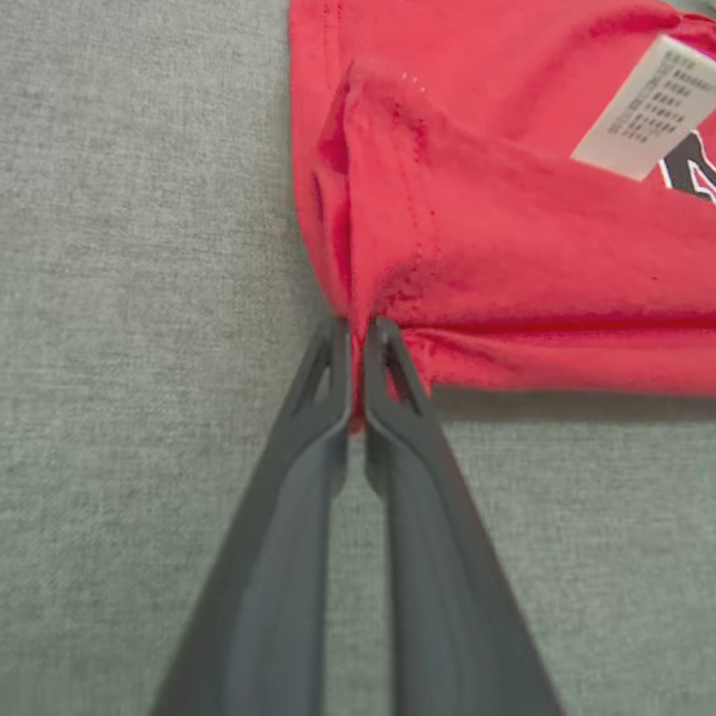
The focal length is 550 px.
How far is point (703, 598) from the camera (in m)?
0.133
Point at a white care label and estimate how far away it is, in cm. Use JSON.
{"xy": [678, 86], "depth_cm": 15.1}
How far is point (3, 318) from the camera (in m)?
0.113
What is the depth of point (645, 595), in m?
0.129
